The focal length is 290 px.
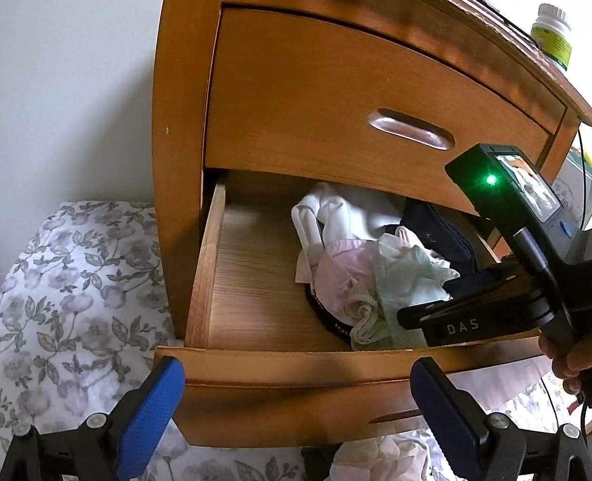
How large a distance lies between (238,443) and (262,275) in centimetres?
16.7

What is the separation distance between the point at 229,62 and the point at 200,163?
0.093m

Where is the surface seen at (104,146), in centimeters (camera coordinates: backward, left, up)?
(-55.8, 44.8, 23.8)

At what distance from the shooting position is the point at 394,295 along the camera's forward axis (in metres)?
0.237

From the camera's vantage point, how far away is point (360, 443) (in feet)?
0.784

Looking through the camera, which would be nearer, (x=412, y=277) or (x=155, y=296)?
(x=412, y=277)

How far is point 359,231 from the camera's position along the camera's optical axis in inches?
13.61

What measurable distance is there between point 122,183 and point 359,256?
2.030ft

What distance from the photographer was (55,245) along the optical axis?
47.8 cm

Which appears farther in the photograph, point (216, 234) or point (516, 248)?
point (216, 234)

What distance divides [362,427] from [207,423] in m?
0.120

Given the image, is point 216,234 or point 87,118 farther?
point 87,118

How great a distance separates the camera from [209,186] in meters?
0.286

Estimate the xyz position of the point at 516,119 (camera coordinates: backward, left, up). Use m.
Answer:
(-0.235, -0.239, 0.143)

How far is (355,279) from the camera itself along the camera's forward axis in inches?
10.20

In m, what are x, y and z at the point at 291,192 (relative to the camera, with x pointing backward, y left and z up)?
(-0.403, 0.007, 0.067)

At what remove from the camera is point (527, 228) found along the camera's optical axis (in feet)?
0.354

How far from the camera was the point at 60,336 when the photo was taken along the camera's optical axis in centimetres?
33.5

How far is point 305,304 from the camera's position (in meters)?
0.282

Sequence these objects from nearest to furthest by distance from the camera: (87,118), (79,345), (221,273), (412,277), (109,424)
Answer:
(109,424) < (412,277) < (221,273) < (79,345) < (87,118)

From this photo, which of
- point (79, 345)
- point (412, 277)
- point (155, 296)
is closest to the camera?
point (412, 277)

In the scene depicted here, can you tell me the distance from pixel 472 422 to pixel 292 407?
0.329 ft

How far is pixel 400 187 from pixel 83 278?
1.758 ft
